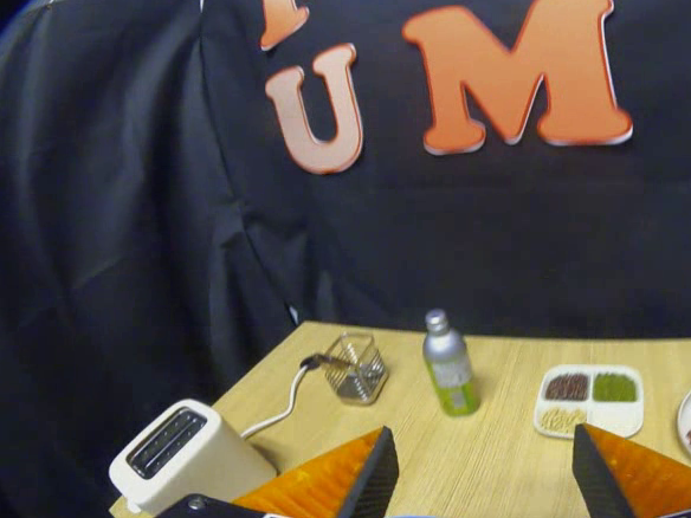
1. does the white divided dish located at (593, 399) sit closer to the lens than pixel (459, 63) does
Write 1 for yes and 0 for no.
1
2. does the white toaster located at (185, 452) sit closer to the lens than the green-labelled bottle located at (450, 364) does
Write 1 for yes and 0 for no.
1
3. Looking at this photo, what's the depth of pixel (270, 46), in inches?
34.1 inches
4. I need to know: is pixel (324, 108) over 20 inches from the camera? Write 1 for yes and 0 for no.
1
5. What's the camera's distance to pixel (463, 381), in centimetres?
48.9 centimetres
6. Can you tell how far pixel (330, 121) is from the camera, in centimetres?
82.7 centimetres
